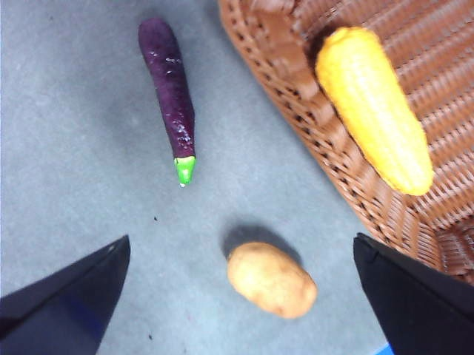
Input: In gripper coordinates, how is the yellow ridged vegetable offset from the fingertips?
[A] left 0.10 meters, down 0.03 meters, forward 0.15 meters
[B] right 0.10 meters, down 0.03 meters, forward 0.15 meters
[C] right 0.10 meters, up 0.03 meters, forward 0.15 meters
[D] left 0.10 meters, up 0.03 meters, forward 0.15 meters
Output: C
